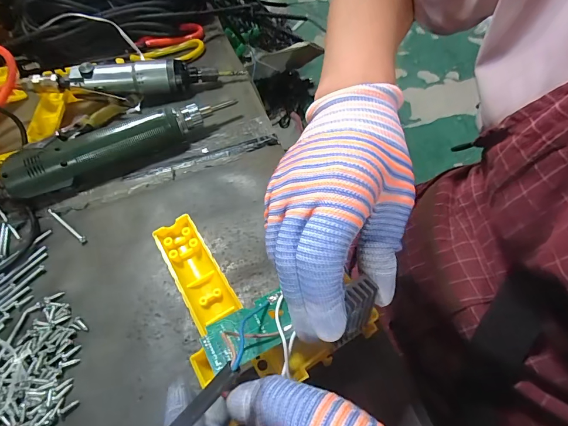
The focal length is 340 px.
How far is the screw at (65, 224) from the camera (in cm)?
32.8
